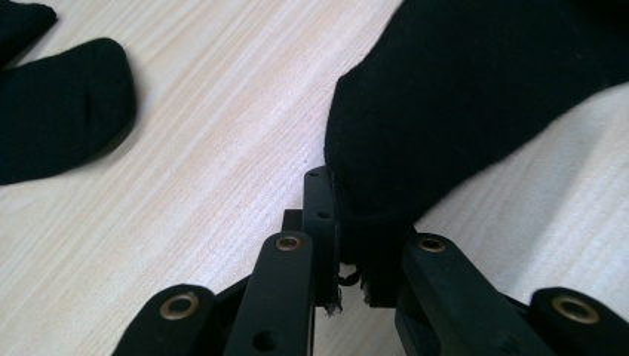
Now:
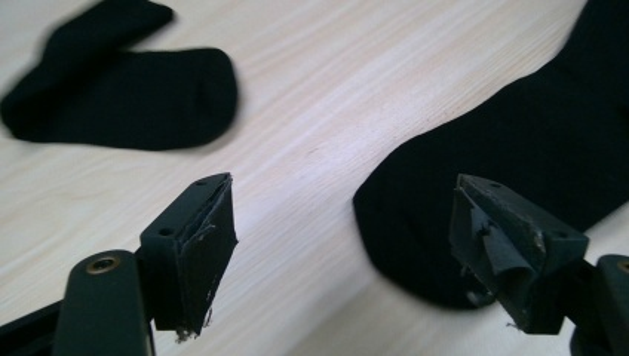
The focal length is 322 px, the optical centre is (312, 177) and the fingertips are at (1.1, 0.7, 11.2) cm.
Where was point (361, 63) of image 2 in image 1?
[272, 10]
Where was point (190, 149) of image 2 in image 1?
[92, 163]
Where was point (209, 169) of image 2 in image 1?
[117, 182]
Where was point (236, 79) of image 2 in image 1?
[131, 67]
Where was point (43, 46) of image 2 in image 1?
out of view
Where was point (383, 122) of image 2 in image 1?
[309, 70]
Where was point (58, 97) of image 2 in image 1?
out of view
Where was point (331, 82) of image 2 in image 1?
[241, 41]
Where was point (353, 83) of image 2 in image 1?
[267, 35]
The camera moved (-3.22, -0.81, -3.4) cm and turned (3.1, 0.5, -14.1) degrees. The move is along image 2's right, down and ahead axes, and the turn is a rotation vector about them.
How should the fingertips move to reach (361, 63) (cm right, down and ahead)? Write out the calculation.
Same point in image 1: (272, 10)
Lens distortion: small
Without the rotation = (272, 10) rotated by (-3.1, -0.5, 14.1) degrees = (309, 26)
Shift in x = 309 - 361 = -52 px
Pixels from centre = 309 - 312 = -3 px
Depth = (focal length * move right - pixels from centre * move ahead) / shift = (322 * (-3.22) - (-3) * (-3.4)) / (-52) = (-1036.84 - 10.2) / (-52) = -1047.04 / (-52) = 20.1 cm
Right of the camera = (x - centre x) * depth / focal length = (361 - 312) * 20.1 / 322 = 3.1 cm
Down from the camera = (y - centre y) * depth / focal length = (63 - 177) * 20.1 / 322 = -7.1 cm
From the fingertips = (right, down, depth) - fingertips = (3.1, -7.1, 20.1) - (1.1, 0.7, 11.2) = (2.0, -7.8, 8.9) cm
Would the fingertips close on that exact spot? no
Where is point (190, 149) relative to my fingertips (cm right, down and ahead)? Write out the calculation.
Same point in image 1: (92, 163)
Lens distortion: small
Without the rotation = (92, 163) rotated by (-3.1, -0.5, 14.1) degrees = (97, 127)
Shift in x = 97 - 190 = -93 px
Pixels from centre = 97 - 312 = -215 px
Depth = (focal length * move right - pixels from centre * move ahead) / shift = (322 * (-3.22) - (-215) * (-3.4)) / (-93) = (-1036.84 - 731) / (-93) = -1767.84 / (-93) = 19.0 cm
Right of the camera = (x - centre x) * depth / focal length = (190 - 312) * 19.0 / 322 = -7.2 cm
Down from the camera = (y - centre y) * depth / focal length = (149 - 177) * 19.0 / 322 = -1.7 cm
From the fingertips = (right, down, depth) - fingertips = (-7.2, -1.7, 19.0) - (1.1, 0.7, 11.2) = (-8.3, -2.4, 7.8) cm
Would the fingertips close on that exact spot? no
